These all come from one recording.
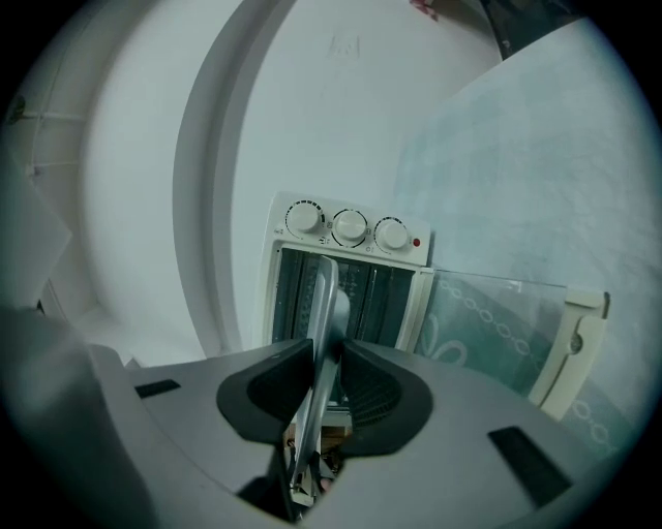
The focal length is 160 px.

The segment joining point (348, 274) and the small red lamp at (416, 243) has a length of 11.5 cm.
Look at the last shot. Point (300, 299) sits 23.3 cm from the camera.
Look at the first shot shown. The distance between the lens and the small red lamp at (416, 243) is 21.7 cm.
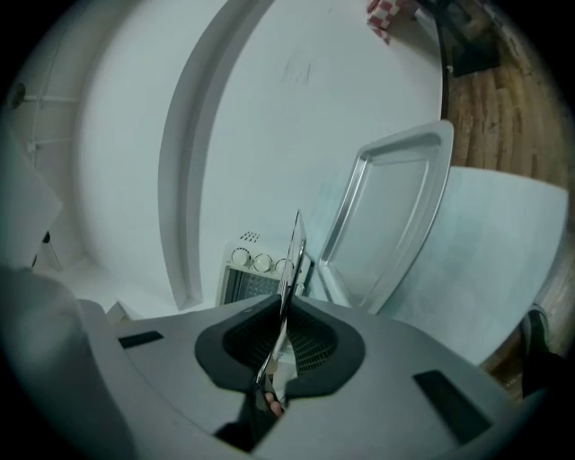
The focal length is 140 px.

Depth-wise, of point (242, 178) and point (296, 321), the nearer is point (296, 321).
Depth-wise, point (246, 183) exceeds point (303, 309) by 52.3 cm.
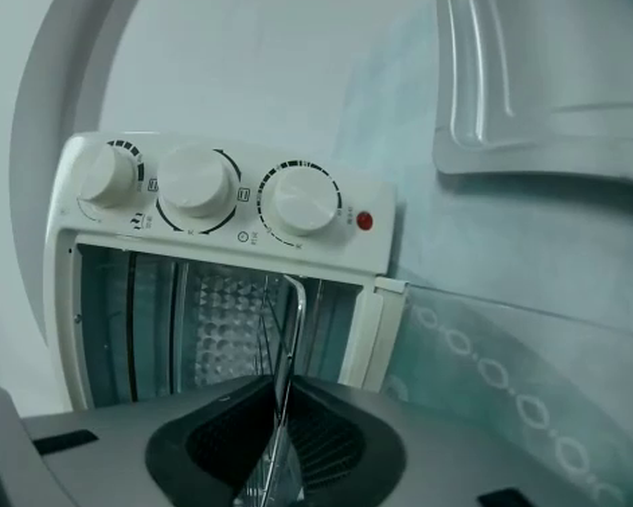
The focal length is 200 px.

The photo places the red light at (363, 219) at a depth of 13.4 cm.
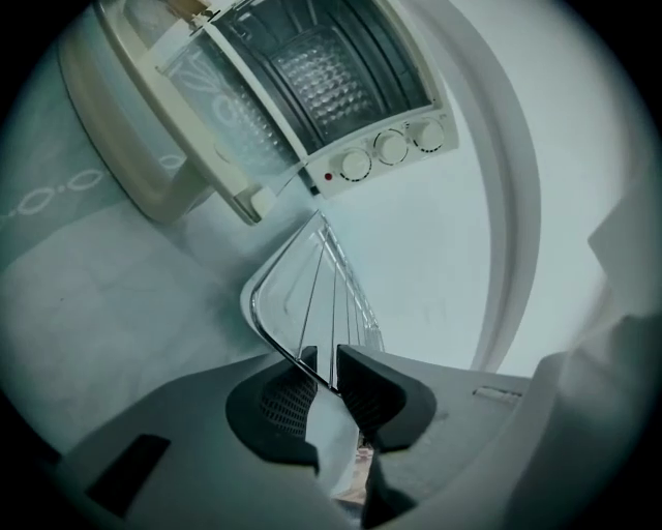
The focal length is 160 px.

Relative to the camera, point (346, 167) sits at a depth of 20.1 cm.
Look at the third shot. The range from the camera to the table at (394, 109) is 20.6 cm.
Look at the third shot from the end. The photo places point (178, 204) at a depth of 62.1 cm.
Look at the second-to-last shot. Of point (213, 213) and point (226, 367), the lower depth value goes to point (213, 213).
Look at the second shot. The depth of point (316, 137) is 53.1 cm.
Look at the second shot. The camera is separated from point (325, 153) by 55.2 cm.
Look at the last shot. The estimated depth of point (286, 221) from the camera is 19.4 cm.
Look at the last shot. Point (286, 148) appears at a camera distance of 20.6 cm.
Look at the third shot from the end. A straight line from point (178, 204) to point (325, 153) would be 79.7 cm long.
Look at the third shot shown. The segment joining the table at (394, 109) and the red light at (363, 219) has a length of 16.9 cm.
